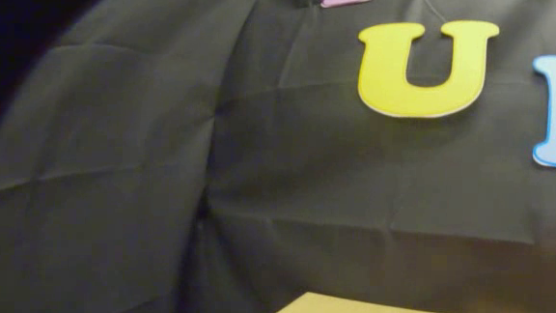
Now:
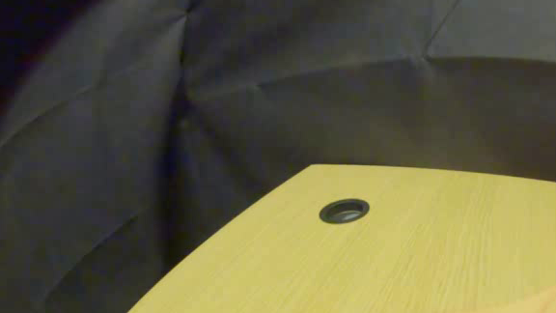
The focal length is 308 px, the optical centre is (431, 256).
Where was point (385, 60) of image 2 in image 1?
[363, 227]
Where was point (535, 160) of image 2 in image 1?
[454, 301]
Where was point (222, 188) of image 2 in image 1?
[230, 291]
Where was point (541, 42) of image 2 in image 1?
[461, 222]
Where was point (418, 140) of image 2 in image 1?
[381, 285]
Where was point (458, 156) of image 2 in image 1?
[405, 297]
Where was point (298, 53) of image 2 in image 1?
[305, 207]
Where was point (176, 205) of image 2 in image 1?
[189, 294]
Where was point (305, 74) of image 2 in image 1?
[308, 225]
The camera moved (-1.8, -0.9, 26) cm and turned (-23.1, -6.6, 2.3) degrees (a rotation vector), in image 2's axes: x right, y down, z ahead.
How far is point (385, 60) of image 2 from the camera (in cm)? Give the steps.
In image 1: (363, 227)
Lens distortion: too large to triangulate
Estimated depth ≈ 37.6 cm
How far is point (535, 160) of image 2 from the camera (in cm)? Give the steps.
In image 1: (454, 301)
Lens distortion: too large to triangulate
Estimated depth ≈ 40.7 cm
